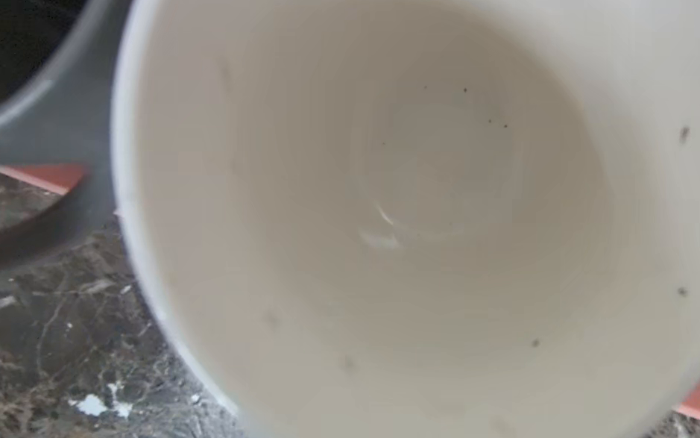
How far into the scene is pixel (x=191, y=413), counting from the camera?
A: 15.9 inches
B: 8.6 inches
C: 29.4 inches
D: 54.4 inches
B: 8.6 inches
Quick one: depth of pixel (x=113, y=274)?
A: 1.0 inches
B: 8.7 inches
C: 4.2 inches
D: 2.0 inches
B: 8.7 inches
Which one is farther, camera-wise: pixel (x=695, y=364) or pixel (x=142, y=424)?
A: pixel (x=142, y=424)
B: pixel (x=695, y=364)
A: pixel (x=142, y=424)
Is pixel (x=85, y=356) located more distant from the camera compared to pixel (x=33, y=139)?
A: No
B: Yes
B: Yes
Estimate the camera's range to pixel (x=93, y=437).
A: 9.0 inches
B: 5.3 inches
A: 9.0 inches
